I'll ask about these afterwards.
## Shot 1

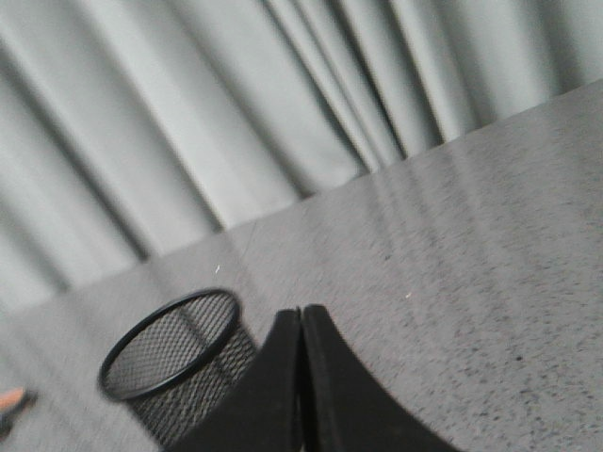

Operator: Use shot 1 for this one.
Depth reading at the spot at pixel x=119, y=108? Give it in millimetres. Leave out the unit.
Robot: 667
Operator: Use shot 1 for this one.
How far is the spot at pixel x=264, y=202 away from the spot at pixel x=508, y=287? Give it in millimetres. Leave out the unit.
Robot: 425
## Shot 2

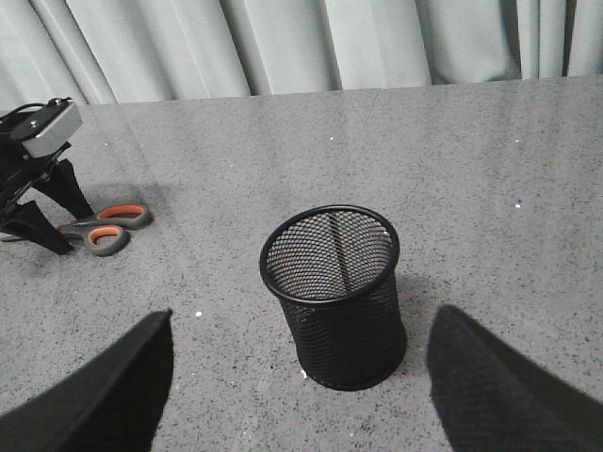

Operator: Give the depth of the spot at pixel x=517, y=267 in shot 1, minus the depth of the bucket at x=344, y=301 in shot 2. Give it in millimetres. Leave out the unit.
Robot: 77
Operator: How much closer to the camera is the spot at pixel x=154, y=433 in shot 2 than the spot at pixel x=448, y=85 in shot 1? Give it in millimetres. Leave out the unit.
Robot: 541
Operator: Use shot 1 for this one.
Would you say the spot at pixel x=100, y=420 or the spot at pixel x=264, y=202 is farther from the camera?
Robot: spot at pixel x=264, y=202
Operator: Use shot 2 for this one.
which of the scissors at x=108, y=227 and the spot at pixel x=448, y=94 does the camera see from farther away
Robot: spot at pixel x=448, y=94
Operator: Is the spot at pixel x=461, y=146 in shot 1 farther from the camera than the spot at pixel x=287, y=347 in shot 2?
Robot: Yes.
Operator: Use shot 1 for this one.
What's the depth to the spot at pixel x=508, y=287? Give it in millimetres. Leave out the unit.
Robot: 325
